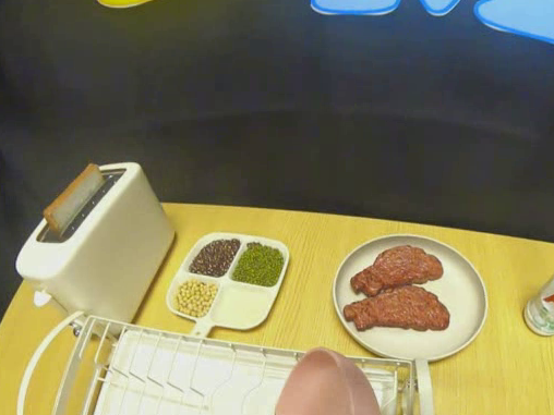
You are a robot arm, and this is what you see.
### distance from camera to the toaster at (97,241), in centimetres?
It's 38.9 centimetres away.

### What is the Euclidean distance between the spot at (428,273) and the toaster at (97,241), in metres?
It's about 0.413 metres.

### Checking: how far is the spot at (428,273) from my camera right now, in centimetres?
It's 41.4 centimetres away.

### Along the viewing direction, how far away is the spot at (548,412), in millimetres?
Somewhere near 237 millimetres.

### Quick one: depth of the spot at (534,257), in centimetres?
About 43.2 centimetres from the camera.

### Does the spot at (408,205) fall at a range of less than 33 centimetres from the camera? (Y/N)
N

